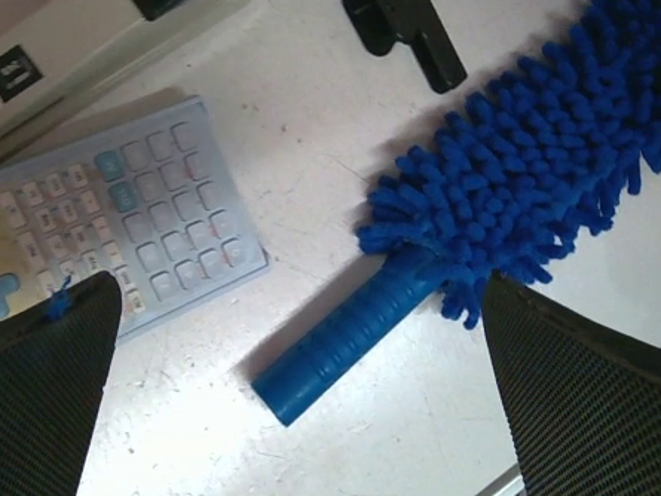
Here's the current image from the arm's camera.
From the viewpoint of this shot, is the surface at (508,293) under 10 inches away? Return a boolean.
true

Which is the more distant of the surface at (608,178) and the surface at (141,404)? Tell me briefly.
the surface at (608,178)

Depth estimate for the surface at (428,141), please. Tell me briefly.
Its depth is about 11.7 inches.

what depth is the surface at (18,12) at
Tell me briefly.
Looks like 8.6 inches.

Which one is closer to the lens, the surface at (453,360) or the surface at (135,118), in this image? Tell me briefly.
The surface at (135,118).

